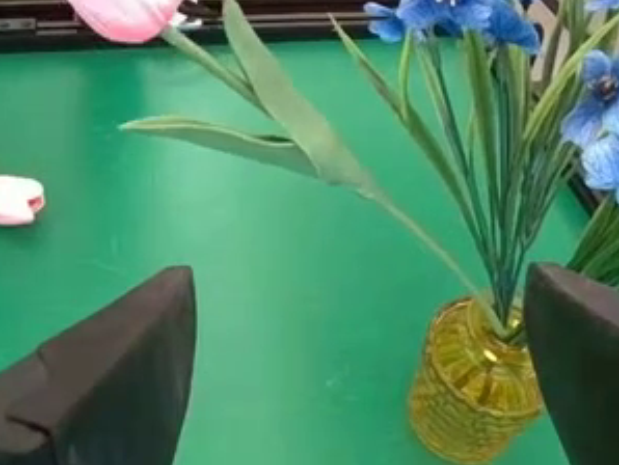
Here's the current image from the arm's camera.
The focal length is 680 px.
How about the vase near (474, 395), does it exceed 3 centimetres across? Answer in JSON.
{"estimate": true}
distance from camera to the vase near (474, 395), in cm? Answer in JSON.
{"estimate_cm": 32.9}
